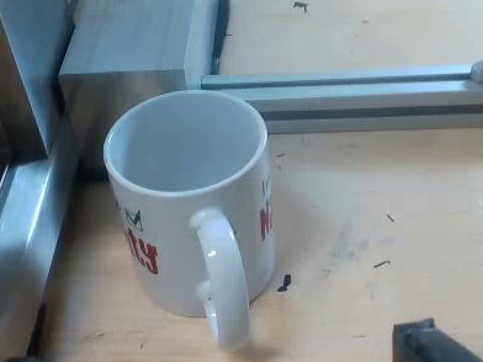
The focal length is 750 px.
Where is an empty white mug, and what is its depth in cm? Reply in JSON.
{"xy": [180, 212], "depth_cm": 34.8}
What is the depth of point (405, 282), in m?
0.412
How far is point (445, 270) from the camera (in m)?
0.415
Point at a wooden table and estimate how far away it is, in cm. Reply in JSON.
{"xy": [414, 224], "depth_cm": 44.2}
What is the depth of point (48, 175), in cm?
42.8
